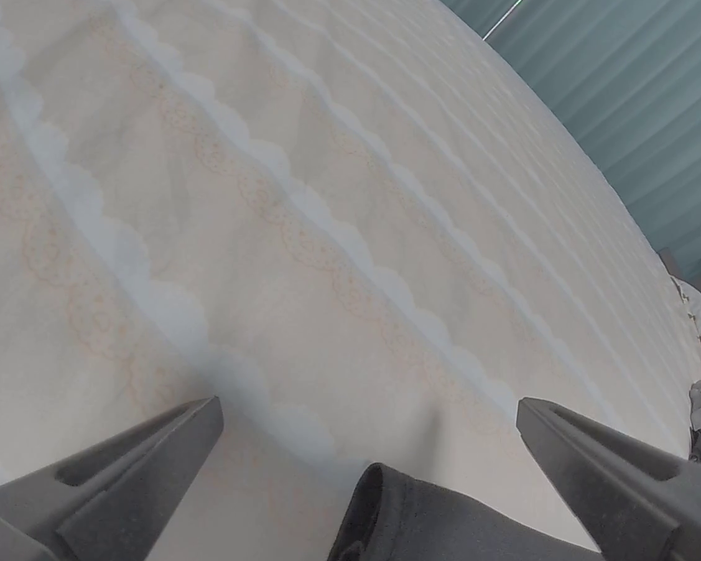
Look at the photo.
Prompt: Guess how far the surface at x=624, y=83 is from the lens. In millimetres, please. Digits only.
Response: 900

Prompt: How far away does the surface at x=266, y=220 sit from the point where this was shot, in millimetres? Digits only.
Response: 131

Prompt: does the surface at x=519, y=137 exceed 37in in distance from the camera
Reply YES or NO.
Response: NO

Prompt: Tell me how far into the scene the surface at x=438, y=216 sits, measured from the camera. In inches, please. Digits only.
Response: 7.9

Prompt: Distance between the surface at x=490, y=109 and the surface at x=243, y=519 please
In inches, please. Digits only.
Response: 19.7

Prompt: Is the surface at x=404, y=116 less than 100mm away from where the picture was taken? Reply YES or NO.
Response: NO

